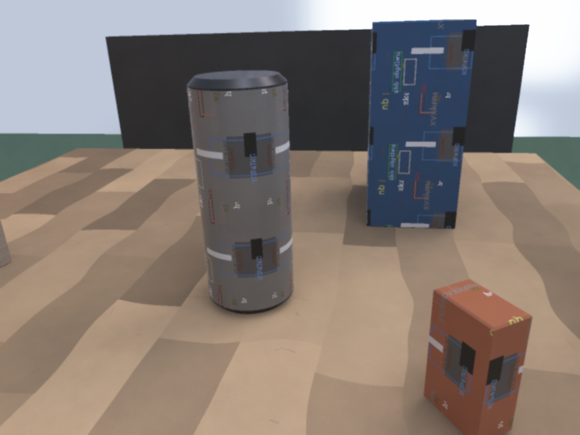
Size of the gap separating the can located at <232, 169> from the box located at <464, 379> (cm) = 9.9
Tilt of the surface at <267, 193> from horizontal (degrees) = 90
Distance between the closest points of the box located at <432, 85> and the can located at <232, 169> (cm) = 10.8
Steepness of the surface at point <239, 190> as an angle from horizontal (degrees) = 90
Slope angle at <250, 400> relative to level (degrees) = 0
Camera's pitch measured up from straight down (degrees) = 68
